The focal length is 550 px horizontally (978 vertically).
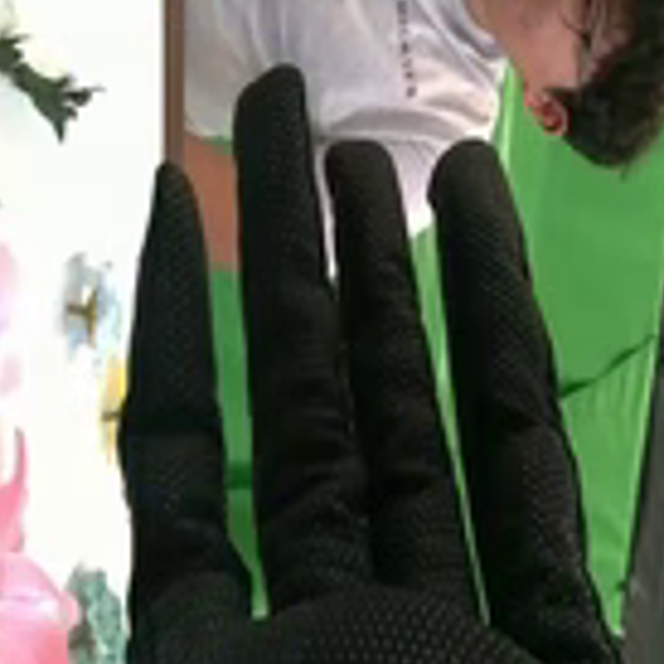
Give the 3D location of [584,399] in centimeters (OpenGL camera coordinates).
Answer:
(73.2, -11.1, -152.4)

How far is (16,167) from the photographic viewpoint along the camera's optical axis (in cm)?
27.5

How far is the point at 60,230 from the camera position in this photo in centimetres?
31.6

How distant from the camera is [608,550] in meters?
1.552

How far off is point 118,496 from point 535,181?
1.301 m

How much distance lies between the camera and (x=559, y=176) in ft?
4.701

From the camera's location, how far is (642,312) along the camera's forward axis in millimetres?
1431

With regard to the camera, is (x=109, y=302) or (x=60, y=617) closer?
(x=60, y=617)

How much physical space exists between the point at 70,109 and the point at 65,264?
4.9cm

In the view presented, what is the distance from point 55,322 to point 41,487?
0.051 meters

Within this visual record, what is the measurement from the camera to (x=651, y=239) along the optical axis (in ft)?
4.555

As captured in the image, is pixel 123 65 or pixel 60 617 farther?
pixel 123 65

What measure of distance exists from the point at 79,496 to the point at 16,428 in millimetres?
75

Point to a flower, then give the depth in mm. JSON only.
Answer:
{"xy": [31, 642], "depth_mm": 257}

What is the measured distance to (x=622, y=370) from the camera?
4.867ft

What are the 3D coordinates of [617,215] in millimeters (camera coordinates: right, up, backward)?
(768, 176, -1401)

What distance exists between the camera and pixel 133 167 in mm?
406
